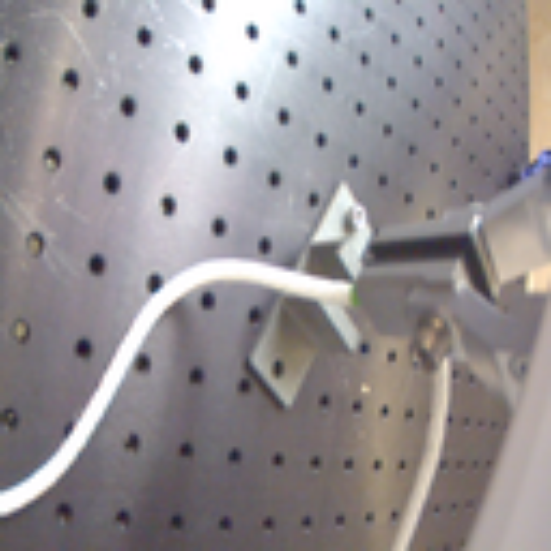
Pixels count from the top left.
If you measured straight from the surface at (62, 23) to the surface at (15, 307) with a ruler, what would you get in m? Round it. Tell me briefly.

It comes to 0.08 metres.

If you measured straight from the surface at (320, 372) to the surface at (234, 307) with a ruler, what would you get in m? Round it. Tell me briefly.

It comes to 0.06 metres.

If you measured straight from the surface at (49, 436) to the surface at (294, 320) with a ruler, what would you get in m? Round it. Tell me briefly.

It comes to 0.12 metres.

